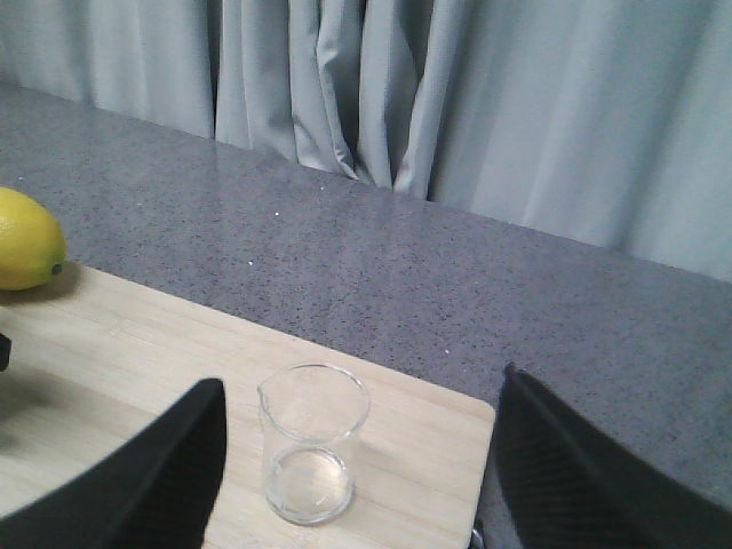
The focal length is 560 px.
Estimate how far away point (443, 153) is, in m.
0.64
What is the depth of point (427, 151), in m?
0.63
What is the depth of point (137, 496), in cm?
7.2
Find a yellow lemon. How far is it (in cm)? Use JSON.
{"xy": [25, 239], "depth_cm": 35.5}
